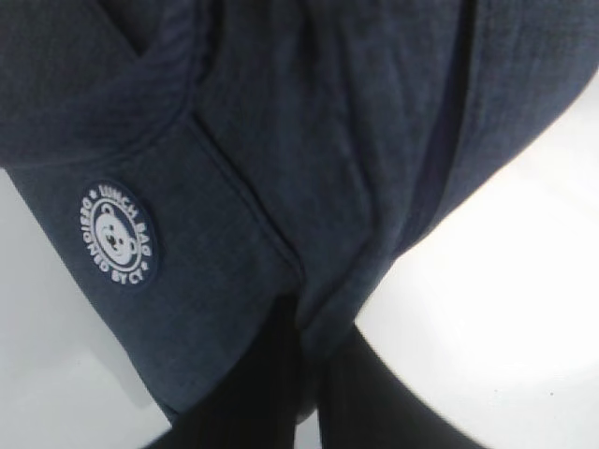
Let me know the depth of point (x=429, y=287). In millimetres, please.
It's about 257 millimetres away.
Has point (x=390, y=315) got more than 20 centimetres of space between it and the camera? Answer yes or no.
yes
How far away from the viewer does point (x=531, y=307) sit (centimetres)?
Depth: 26.9 centimetres.
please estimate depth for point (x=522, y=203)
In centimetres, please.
I'd estimate 29.2 centimetres.
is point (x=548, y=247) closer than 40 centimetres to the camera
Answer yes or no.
yes
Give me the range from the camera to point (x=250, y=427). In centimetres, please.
Depth: 6.5 centimetres.
